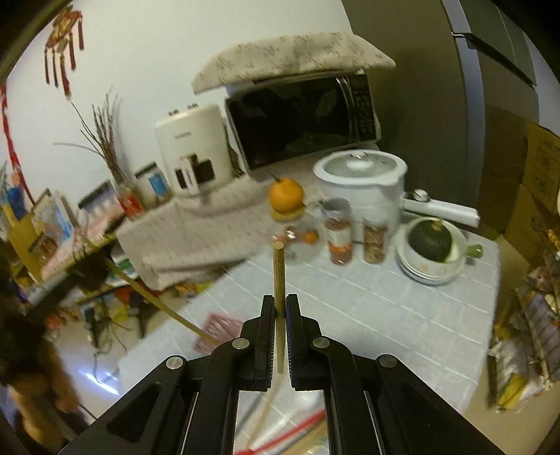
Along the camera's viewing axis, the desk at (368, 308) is 39 cm out.
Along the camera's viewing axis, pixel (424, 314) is 33 cm out.
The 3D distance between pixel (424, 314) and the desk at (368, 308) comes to 12 cm.
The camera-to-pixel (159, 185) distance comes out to 65 cm.
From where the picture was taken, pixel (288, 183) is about 46 cm away.
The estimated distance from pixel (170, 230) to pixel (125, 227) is 20 cm.
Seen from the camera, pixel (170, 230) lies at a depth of 70 cm.
